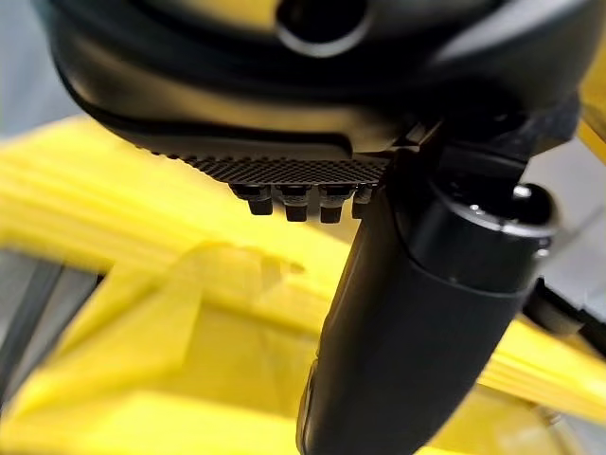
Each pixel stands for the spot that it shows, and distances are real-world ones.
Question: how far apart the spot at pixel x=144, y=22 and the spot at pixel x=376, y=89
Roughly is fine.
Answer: 4 centimetres.

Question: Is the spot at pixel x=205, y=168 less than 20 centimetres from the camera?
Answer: Yes.

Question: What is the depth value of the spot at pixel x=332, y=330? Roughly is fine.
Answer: 9 centimetres.

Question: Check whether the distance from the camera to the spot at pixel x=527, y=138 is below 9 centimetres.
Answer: Yes.

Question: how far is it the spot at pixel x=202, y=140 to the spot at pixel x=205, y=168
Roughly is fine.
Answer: 2 centimetres.

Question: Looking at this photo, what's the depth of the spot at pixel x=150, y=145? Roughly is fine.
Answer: 7 centimetres.

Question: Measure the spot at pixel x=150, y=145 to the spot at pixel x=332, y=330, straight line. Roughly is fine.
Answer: 7 centimetres.

